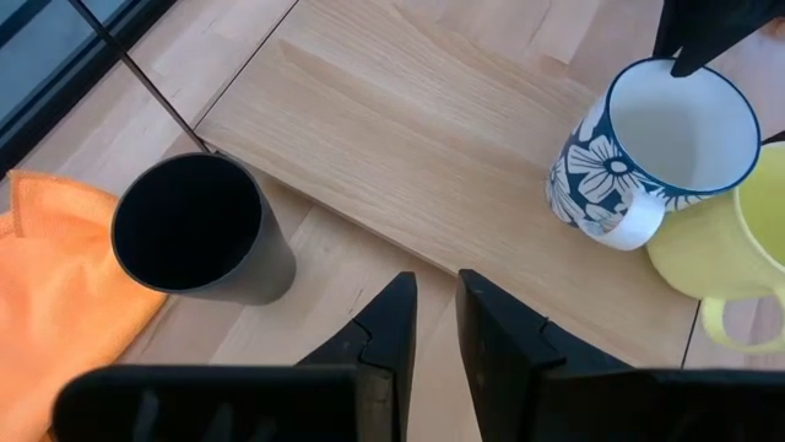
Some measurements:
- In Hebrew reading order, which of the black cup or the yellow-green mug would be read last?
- The black cup
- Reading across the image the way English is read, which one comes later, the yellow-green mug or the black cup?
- The yellow-green mug
